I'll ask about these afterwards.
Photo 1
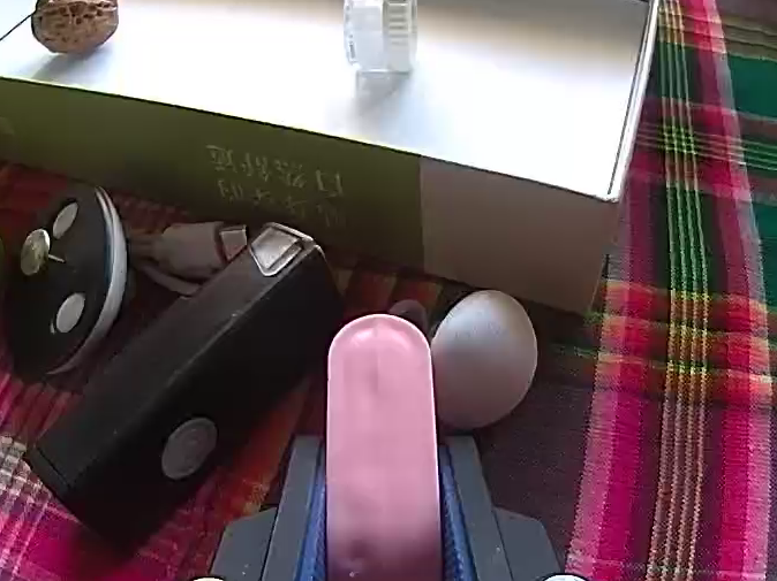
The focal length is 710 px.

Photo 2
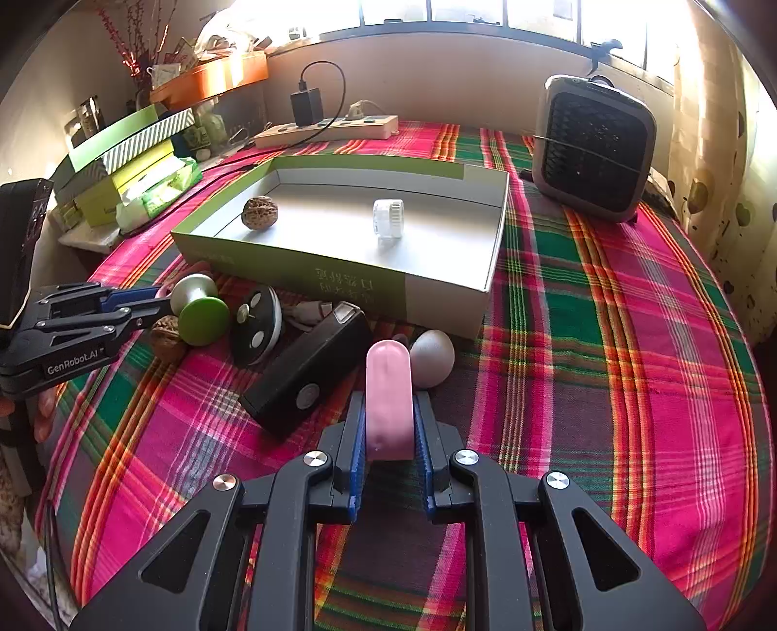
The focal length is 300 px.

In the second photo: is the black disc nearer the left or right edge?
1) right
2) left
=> 2
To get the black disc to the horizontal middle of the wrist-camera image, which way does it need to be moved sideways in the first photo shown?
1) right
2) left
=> 1
